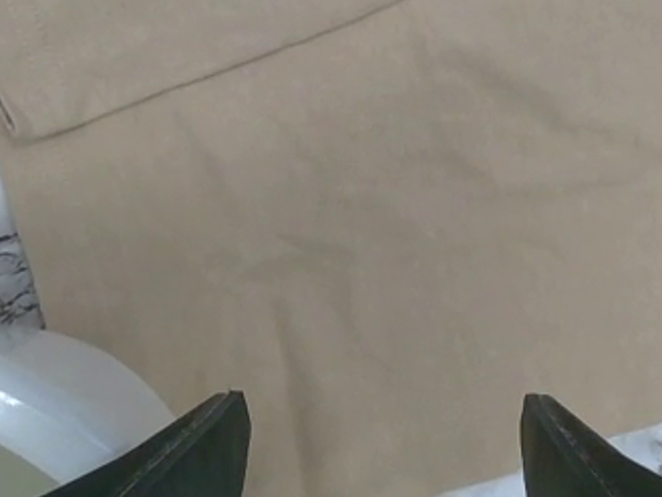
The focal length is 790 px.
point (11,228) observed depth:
29.4 centimetres.
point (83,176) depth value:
29.4 centimetres.
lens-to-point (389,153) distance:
30.1 centimetres.
